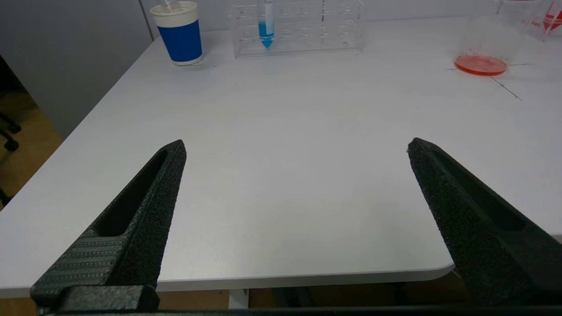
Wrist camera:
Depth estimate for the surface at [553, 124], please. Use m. Depth: 0.326 metres.
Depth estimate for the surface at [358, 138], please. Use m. Depth: 0.331 metres.
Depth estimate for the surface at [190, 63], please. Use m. Depth: 0.519 metres.
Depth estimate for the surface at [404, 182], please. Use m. Depth: 0.277 metres.
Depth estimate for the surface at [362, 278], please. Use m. Depth: 0.216 metres.
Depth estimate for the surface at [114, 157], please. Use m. Depth: 0.335 metres.
